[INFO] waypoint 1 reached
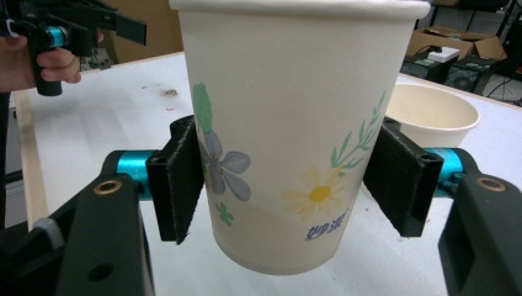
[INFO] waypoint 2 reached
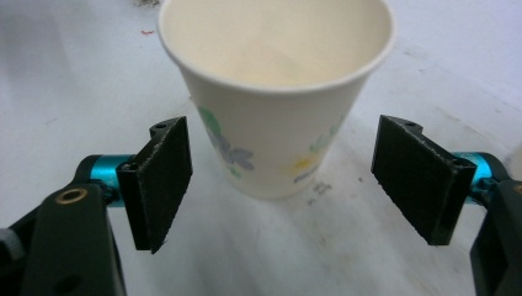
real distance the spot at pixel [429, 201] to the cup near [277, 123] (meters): 0.049
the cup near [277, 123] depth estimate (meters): 0.074
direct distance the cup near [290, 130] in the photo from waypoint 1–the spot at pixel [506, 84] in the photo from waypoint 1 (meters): 2.920
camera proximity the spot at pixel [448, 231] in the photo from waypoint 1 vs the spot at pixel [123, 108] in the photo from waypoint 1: spot at pixel [448, 231] in the photo from waypoint 1
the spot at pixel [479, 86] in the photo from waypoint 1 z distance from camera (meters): 1.492
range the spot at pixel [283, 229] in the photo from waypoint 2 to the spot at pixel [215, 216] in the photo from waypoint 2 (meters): 0.033
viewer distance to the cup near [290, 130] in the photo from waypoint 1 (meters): 0.065
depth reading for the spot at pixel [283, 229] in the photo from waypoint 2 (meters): 0.124
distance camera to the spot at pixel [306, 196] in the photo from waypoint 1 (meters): 0.077
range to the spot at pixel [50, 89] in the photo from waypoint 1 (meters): 0.310
